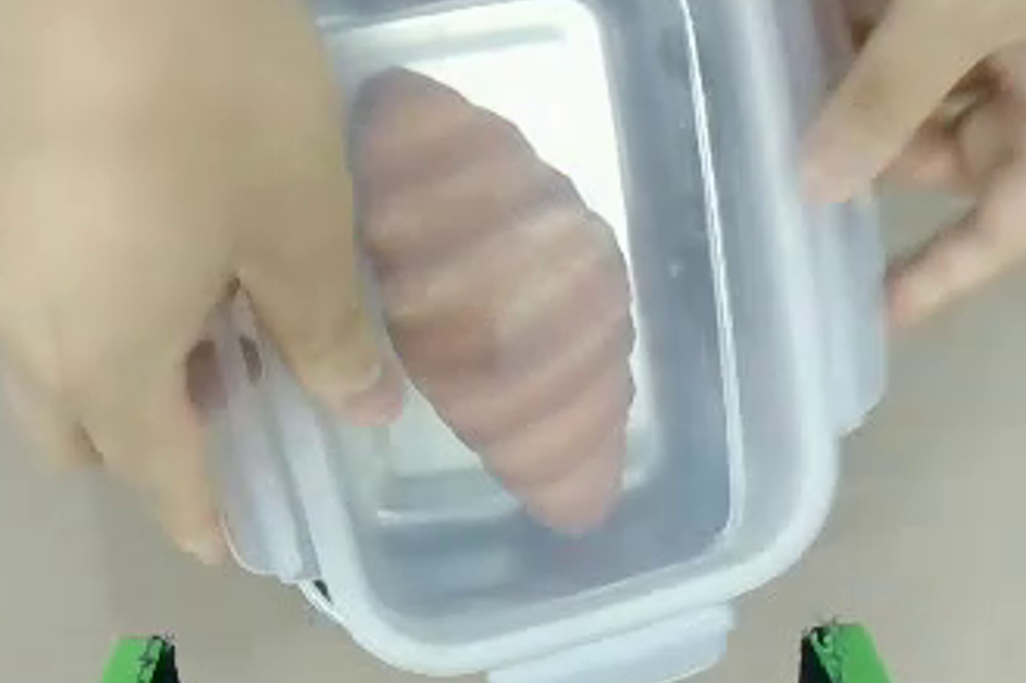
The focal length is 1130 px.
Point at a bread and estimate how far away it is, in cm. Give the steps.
Position in the image: (503, 313)
Opposite edges: (392, 329), (623, 262)
Size in the image = sqrt((623 - 392)^2 + (329 - 262)^2) = 241 px
True size ≈ 6.0 cm
Distance from the camera = focal length * true size / size in the image = 1130 * 6.0 / 241 = 28.1 cm
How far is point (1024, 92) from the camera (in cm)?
21.7
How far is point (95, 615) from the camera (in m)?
0.370
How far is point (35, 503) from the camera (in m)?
0.359
